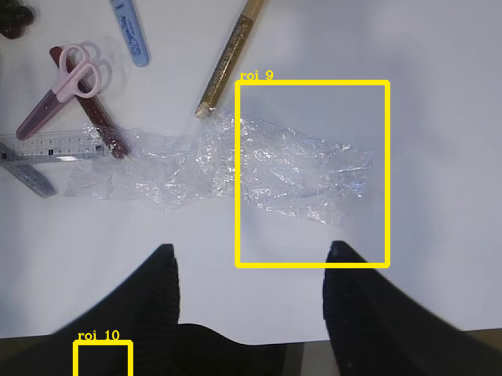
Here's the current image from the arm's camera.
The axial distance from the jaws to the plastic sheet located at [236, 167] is 22.8 centimeters.
